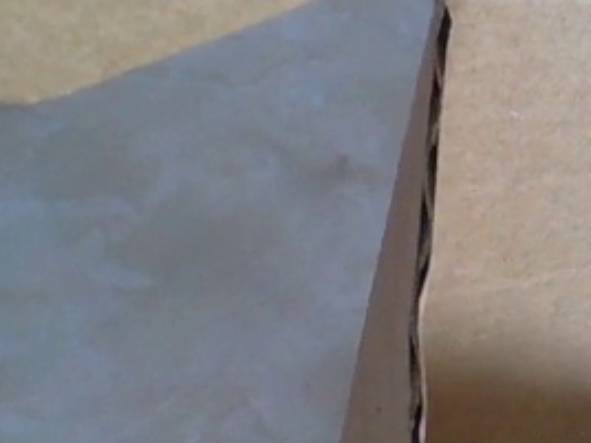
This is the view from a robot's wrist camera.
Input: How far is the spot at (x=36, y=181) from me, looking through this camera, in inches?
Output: 10.9 in
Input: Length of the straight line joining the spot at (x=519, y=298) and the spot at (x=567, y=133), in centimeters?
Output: 3.3 cm
